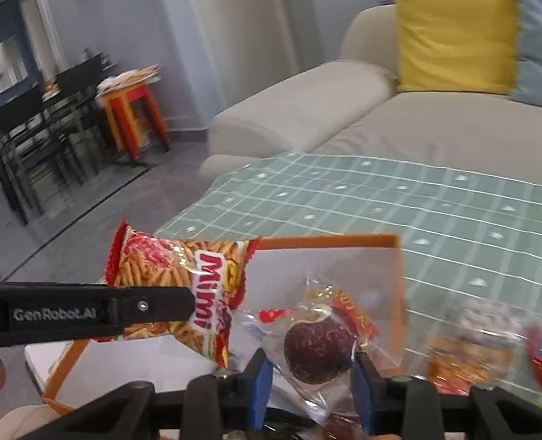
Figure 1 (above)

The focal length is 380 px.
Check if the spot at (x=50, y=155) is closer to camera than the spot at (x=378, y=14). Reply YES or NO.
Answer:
NO.
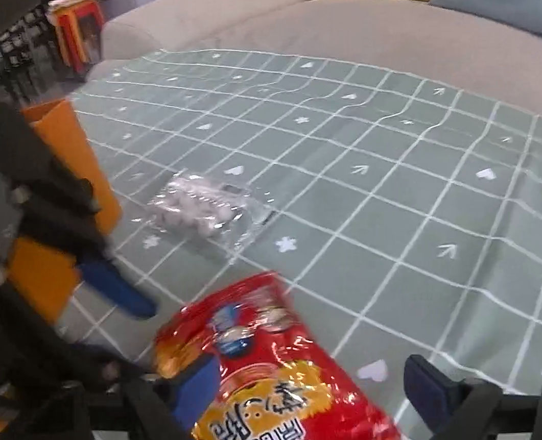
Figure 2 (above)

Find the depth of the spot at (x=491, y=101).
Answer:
0.38 m.
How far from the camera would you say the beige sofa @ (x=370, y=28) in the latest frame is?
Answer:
0.58 m.
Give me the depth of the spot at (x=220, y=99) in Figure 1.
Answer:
2.48 m.
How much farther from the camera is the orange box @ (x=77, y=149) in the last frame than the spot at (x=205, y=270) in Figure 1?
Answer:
0.04 m.
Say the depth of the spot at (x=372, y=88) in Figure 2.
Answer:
0.43 m.
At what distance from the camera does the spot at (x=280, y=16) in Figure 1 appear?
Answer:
2.73 m.
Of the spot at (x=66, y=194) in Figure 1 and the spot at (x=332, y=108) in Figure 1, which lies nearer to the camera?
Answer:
The spot at (x=332, y=108) in Figure 1.
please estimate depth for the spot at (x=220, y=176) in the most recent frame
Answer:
0.33 m.
